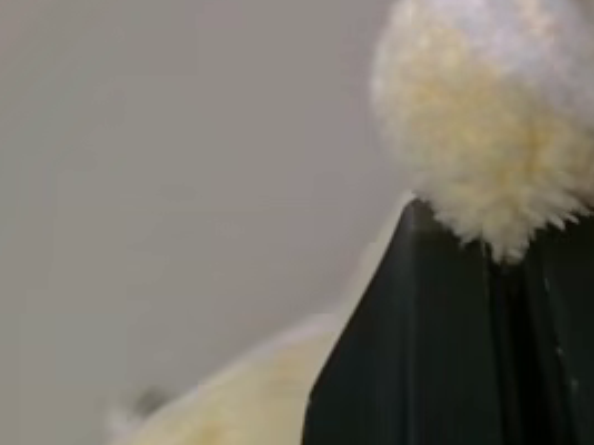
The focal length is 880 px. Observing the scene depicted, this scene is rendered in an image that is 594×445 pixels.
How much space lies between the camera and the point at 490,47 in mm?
74

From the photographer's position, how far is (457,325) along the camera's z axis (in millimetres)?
67

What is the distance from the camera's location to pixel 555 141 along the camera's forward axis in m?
0.071

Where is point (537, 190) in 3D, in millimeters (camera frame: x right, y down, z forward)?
(20, -3, 71)

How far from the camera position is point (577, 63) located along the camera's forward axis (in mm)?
72

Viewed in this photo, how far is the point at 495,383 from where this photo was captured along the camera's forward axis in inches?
2.52

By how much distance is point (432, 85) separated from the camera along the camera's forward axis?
0.075m

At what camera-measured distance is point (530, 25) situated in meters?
0.074

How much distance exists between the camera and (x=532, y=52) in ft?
0.238

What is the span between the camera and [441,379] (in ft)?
0.210

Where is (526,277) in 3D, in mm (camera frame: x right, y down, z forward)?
(18, 4, 70)
